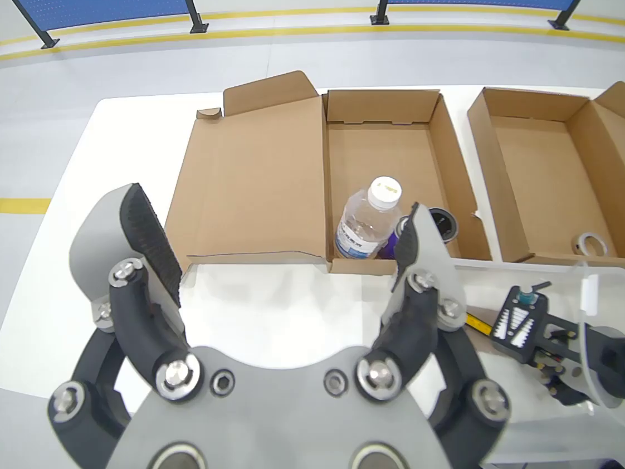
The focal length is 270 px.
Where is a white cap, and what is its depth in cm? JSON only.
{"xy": [385, 191], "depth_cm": 26.3}
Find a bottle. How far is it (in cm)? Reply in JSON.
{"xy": [370, 216], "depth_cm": 28.7}
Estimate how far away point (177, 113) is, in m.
0.582
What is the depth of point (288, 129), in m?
0.479
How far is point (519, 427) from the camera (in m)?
0.297
